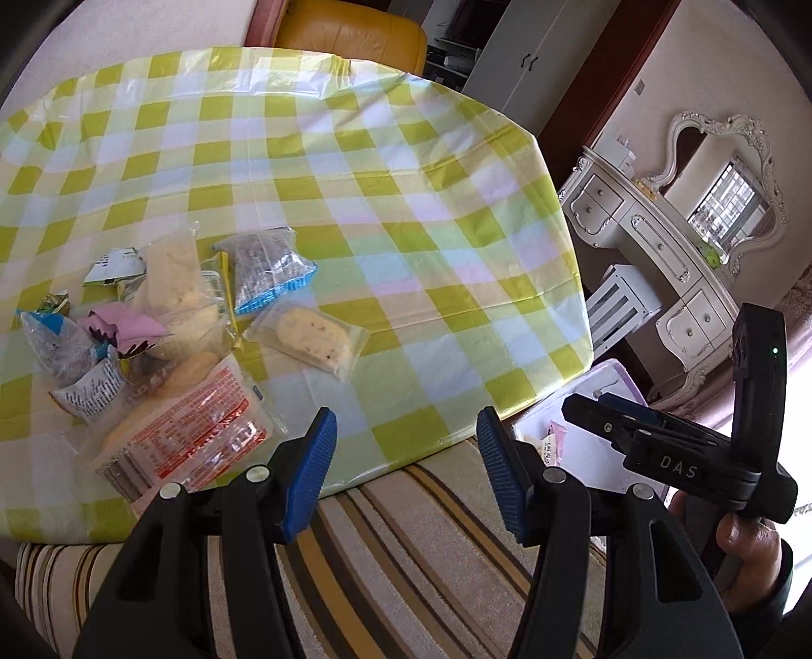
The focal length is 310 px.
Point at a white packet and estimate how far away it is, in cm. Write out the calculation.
Position in the image: (308, 335)
Edges: (260, 314), (358, 356)
Size in pixels = sqrt((358 - 260)**2 + (356 - 314)**2) = 107 px
Real size ~ 8.0 cm
Depth = focal length * real size / size in pixels = 310 * 8.0 / 107 = 23.2 cm
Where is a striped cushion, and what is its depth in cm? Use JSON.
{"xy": [407, 563], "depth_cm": 12.7}
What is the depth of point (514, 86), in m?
1.449
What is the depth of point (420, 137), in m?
0.448
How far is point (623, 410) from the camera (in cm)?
19.8
